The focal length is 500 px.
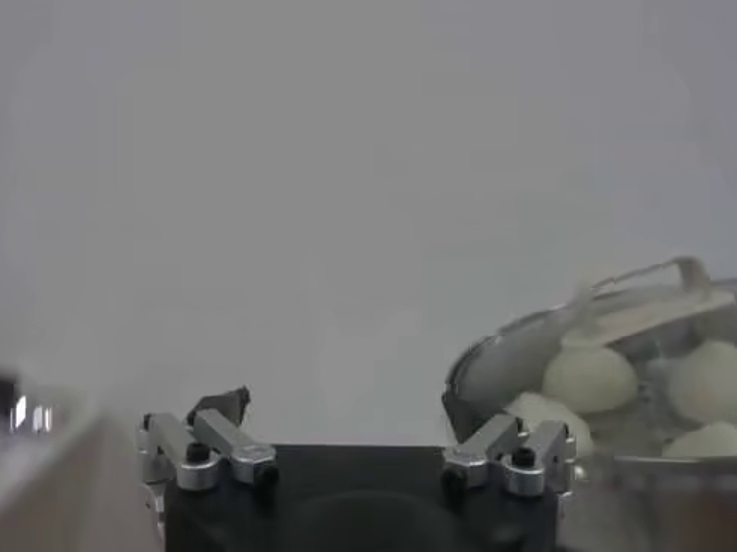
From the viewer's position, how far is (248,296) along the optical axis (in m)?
0.568

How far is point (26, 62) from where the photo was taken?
0.512 metres

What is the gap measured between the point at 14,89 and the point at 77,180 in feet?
0.392

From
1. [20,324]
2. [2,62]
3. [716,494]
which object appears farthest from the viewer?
[20,324]

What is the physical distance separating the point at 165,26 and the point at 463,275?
0.428m

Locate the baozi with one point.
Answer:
(593,378)

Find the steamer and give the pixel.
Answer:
[506, 375]

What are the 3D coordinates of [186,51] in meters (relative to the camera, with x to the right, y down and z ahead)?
(-0.198, -0.244, 0.521)

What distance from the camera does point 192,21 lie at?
517mm

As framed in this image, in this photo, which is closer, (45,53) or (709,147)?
(45,53)

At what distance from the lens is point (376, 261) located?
56.9cm

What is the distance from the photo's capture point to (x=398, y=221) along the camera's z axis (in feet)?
1.846

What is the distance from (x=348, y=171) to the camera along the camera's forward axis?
551 mm

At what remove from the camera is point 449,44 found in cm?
53.4

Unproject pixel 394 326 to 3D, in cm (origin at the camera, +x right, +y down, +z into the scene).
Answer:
(2.9, 5.9, 58.3)

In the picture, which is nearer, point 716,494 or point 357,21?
point 716,494

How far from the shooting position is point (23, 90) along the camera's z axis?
0.516 m

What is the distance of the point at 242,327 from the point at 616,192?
0.448 meters

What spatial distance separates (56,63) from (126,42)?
8.3 cm
